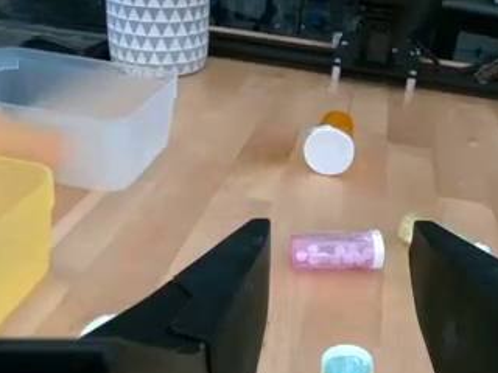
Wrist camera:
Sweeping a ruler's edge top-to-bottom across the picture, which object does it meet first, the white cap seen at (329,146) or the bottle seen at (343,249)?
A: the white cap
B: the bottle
A
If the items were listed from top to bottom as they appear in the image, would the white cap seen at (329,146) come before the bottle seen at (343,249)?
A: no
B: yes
B
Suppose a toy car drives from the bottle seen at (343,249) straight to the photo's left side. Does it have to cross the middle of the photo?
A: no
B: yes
B
